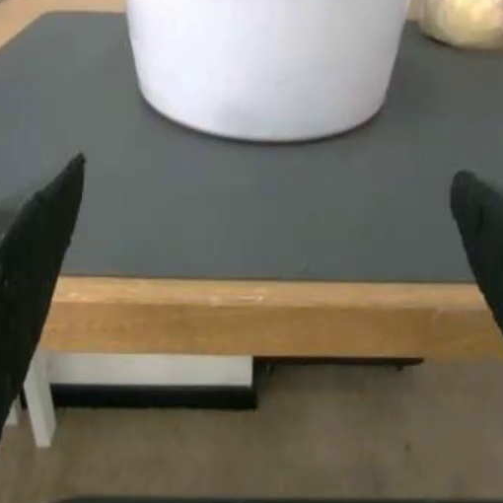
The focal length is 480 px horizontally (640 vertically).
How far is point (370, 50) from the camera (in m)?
0.29
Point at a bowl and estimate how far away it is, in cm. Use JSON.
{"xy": [267, 23], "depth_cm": 25.8}
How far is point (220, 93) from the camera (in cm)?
28.3
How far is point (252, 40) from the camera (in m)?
0.26
